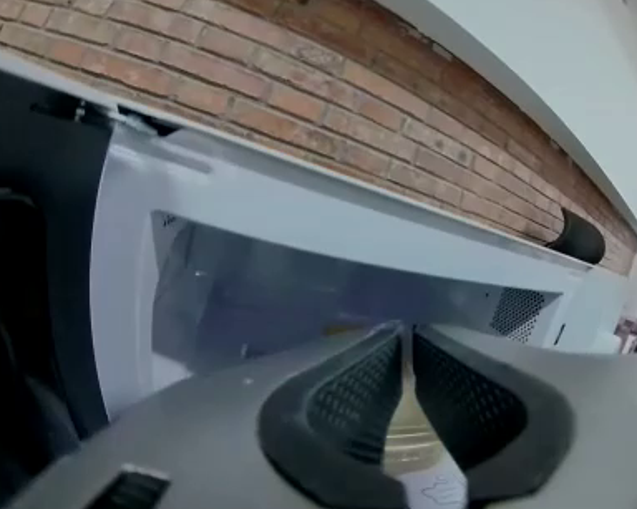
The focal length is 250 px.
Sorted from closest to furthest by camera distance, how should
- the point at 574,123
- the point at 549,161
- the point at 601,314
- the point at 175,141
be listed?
the point at 175,141 < the point at 601,314 < the point at 574,123 < the point at 549,161

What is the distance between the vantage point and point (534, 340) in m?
0.176

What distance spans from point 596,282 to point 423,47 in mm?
640

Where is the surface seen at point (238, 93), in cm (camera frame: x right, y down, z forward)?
(-18.0, -30.7, 45.2)

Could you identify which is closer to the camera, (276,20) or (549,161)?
(276,20)

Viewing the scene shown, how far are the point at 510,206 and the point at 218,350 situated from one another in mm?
844

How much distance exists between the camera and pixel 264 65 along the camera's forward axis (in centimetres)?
43.9

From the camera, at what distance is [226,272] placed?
1.211ft

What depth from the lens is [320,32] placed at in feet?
1.391

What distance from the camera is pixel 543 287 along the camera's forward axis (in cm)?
14.1

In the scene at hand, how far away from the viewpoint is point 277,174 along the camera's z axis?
8.8 cm

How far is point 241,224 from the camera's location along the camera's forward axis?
9.3cm

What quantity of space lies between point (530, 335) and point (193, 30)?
736mm

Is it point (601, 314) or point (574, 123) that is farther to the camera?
point (574, 123)

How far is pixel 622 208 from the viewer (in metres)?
0.732

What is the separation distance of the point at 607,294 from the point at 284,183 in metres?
0.280

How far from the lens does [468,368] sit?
6.8 centimetres

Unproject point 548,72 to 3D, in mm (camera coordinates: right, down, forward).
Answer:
(617, -504, 380)

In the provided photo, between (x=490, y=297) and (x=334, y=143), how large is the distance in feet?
1.414

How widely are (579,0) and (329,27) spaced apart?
1.053 meters

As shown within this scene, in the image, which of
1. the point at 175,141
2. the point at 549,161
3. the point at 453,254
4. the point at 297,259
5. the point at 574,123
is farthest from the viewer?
the point at 549,161

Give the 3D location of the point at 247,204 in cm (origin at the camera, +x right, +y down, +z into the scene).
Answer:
(-2.5, -1.7, 9.0)
